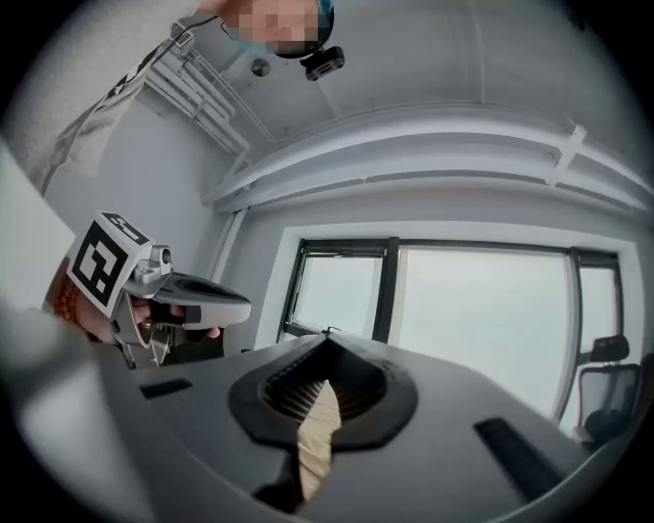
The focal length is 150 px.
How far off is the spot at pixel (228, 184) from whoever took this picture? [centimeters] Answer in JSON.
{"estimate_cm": 124.9}

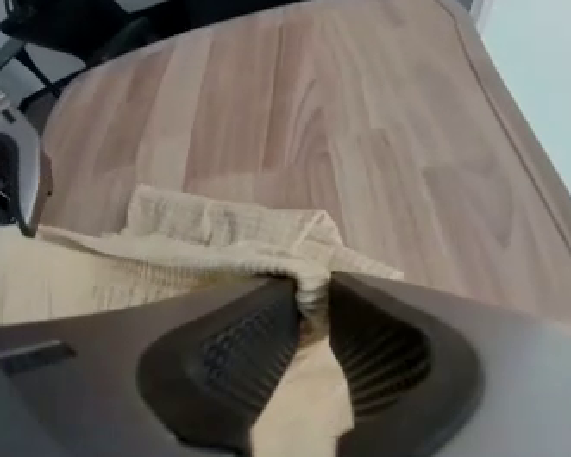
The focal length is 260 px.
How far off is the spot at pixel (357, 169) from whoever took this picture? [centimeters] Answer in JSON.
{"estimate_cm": 22.4}

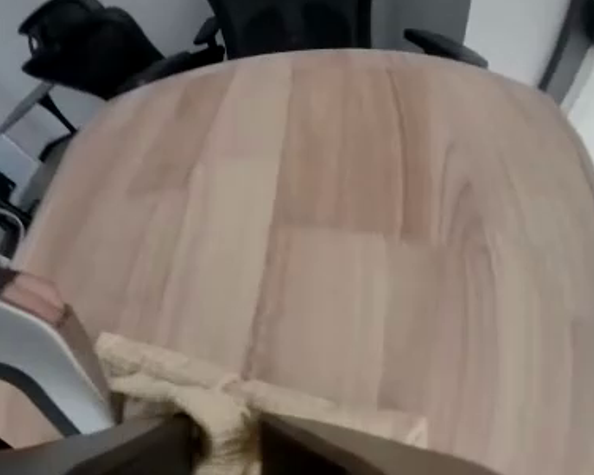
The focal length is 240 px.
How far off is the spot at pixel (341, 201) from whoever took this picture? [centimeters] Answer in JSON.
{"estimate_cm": 17.9}

